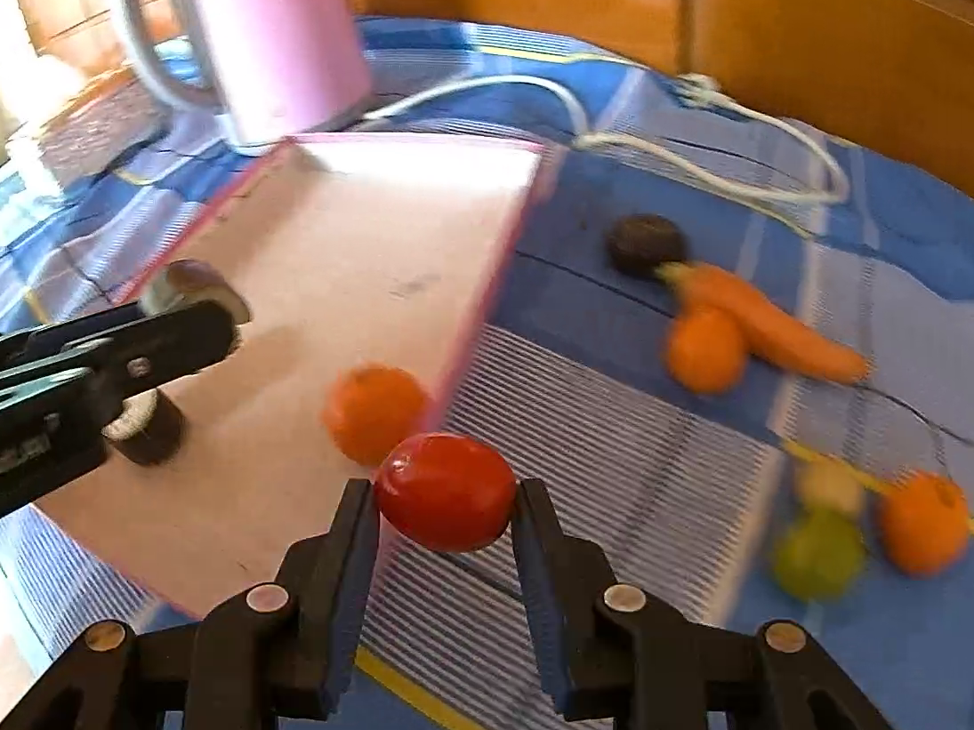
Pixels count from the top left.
**Question:** With only rightward moves allowed in the camera's view, which of the dark round fruit at (640, 243) or the orange at (374, 407) should be moved to close the gap between them?
**Answer:** the orange

**Question:** To keep the dark round fruit at (640, 243) in view, which half of the photo should you cover, the right or left?
**Answer:** left

**Question:** Reading the picture upward from its lower edge, which comes last, the red tomato at (443, 487) or the carrot at (778, 339)?
**Answer:** the carrot

**Question:** With y growing downward, would a filter keeping objects whose y is smaller than the y of the dark round fruit at (640, 243) keep the orange at (374, 407)?
**Answer:** no

**Question:** Sliding the carrot at (778, 339) straight sideways out of the frame, which way is the longer trip, right or left?
**Answer:** left

